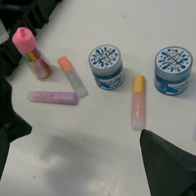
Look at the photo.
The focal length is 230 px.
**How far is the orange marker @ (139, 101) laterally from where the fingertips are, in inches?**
Right 4 inches.

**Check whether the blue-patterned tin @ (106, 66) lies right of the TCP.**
Yes.

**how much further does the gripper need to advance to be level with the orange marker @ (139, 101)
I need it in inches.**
About 8 inches.

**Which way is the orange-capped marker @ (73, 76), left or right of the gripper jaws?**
Left.

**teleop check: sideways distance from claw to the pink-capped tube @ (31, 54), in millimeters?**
Left 101 millimeters.

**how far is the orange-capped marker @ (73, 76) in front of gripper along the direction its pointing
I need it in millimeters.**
About 300 millimeters.

